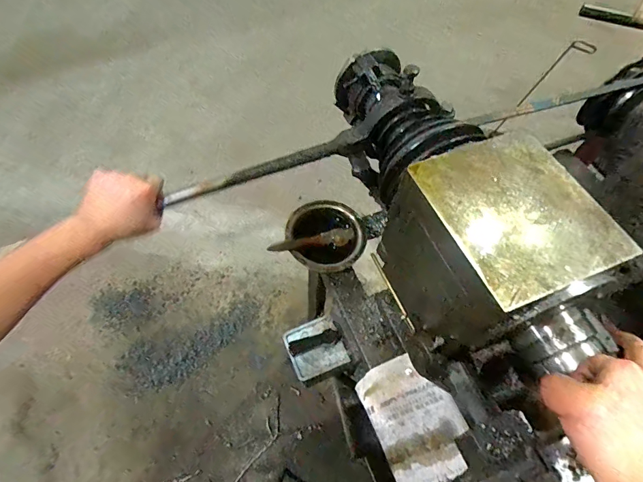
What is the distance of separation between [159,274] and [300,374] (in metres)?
0.996

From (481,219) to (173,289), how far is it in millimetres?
1276

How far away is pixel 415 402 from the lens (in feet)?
1.796

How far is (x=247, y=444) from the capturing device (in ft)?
3.821

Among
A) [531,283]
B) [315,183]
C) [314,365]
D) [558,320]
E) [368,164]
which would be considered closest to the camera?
[531,283]

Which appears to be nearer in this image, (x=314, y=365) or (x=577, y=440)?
(x=577, y=440)

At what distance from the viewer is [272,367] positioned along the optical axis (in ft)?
4.230

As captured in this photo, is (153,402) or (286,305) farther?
(286,305)

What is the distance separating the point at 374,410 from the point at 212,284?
3.186 feet

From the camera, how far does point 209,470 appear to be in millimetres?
1124

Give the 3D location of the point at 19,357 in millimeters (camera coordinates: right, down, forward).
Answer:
(-988, 380, 1217)

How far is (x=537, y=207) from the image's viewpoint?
0.379 meters

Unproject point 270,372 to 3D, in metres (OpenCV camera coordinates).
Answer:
(-0.175, 0.442, 1.284)

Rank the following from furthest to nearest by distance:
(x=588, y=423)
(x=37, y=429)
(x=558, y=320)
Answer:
(x=37, y=429) → (x=558, y=320) → (x=588, y=423)

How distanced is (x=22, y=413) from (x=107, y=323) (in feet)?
1.145

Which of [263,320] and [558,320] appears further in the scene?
[263,320]

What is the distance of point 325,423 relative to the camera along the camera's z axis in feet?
3.933

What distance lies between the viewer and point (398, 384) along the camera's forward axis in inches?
22.23

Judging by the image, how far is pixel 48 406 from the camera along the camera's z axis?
3.968 ft

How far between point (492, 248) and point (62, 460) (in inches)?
55.24

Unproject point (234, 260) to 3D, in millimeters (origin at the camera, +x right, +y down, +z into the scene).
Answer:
(-340, 74, 1476)

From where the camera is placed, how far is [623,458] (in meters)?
0.269

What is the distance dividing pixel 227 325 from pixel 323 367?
0.781m
